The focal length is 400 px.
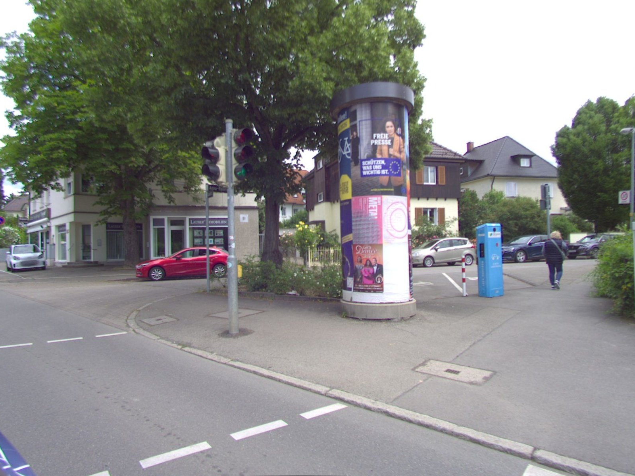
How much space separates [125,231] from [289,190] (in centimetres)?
1957

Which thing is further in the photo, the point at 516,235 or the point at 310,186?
the point at 516,235

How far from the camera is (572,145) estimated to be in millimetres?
30124

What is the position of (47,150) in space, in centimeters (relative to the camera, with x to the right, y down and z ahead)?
(-1149, -360, 1639)

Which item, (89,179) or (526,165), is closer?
(89,179)

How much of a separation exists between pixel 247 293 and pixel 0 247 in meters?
41.6

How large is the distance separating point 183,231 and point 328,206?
11.0 m

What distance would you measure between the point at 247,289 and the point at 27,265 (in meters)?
18.5

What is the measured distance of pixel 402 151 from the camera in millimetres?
7214

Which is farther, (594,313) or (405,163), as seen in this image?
(594,313)

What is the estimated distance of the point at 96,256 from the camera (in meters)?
24.3

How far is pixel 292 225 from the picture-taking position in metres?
46.2

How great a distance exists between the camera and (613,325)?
692 cm

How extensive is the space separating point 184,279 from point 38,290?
5.92 meters

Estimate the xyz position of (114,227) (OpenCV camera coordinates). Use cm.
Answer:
(-1325, -67, 2534)

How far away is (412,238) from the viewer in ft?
24.6

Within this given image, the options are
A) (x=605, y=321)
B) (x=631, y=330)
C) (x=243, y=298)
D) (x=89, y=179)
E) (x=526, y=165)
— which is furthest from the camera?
(x=526, y=165)

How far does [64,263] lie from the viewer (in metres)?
27.1

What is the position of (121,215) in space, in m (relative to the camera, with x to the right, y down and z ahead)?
(-10.50, -1.19, 20.84)

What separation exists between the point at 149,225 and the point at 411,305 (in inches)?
723

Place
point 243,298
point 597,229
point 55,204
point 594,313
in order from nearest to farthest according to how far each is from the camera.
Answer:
point 594,313 → point 243,298 → point 55,204 → point 597,229

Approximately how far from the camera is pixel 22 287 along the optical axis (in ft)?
56.2

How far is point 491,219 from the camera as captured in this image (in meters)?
28.4
